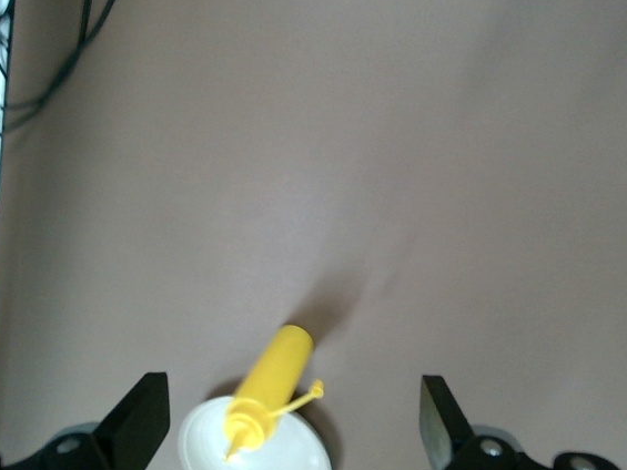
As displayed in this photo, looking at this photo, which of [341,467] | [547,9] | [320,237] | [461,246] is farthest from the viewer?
[341,467]

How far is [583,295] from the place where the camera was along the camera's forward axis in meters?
0.40

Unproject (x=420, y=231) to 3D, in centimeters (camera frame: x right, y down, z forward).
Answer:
(10.6, -0.4, 42.3)

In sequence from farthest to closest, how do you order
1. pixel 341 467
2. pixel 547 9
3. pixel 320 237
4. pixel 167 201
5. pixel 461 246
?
pixel 341 467
pixel 167 201
pixel 320 237
pixel 461 246
pixel 547 9

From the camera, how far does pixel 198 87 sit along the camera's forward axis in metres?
0.44

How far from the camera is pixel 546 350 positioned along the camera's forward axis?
1.414ft

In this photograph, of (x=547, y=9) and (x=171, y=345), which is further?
(x=171, y=345)

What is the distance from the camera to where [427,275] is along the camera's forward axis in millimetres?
436

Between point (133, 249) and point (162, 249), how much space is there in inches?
1.57

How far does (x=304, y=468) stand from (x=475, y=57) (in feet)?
1.70

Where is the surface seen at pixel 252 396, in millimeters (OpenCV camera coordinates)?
(-55, 145, 388)

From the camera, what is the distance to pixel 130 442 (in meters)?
0.12

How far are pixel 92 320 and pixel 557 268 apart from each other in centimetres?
56.0

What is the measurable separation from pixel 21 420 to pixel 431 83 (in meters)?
0.76

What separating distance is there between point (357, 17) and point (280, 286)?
0.28 metres

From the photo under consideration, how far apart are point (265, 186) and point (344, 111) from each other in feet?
0.37

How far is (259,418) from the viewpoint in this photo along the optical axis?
14.48 inches

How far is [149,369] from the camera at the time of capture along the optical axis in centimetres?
57.8

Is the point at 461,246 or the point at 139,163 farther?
the point at 139,163

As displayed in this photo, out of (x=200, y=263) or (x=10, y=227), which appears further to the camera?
(x=10, y=227)

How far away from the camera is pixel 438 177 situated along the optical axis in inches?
15.87

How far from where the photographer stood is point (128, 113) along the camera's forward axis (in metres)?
0.47

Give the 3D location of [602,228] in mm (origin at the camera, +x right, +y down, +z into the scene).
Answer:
(264, -6, 381)
